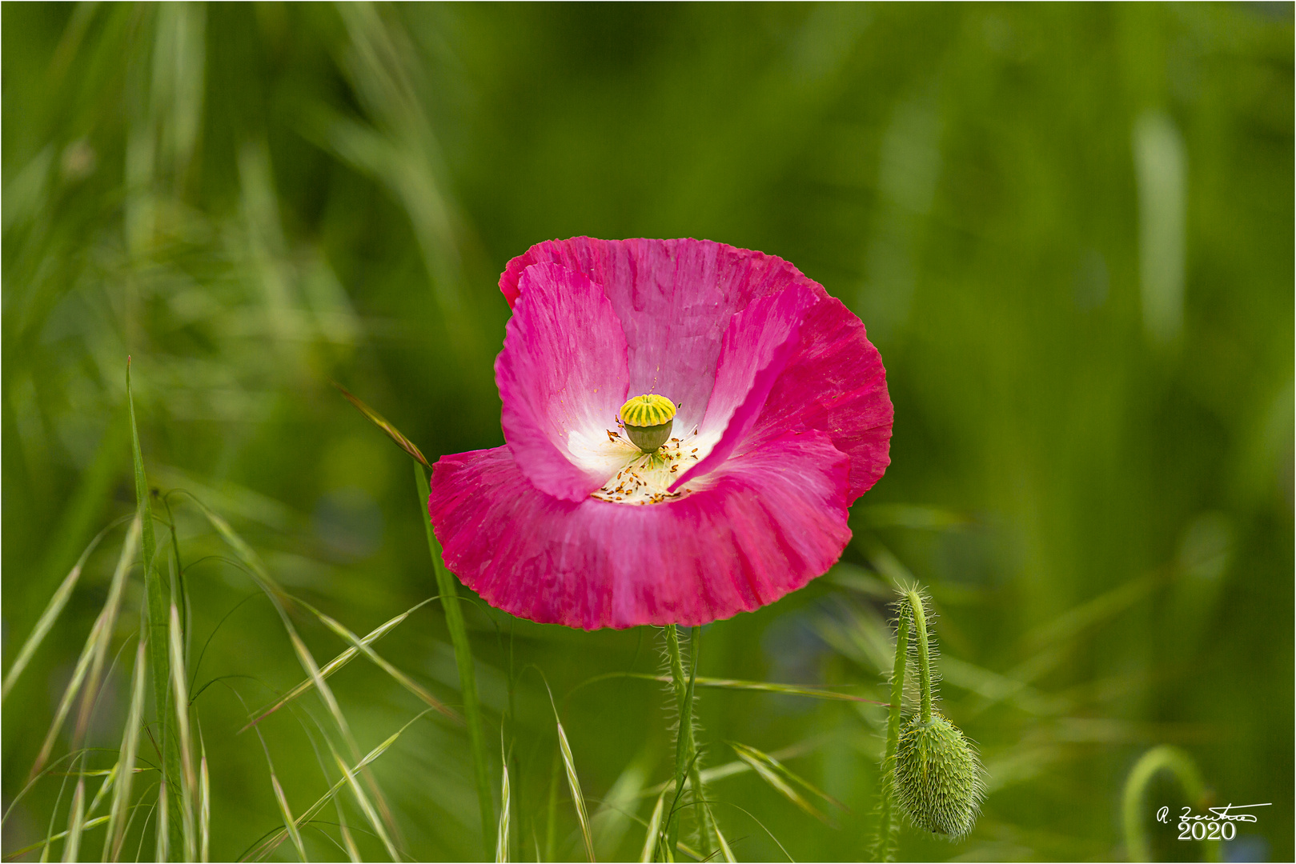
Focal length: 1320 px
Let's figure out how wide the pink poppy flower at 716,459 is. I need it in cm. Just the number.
7.5
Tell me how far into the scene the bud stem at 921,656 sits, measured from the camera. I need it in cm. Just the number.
19.8
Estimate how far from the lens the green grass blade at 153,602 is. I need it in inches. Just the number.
8.0
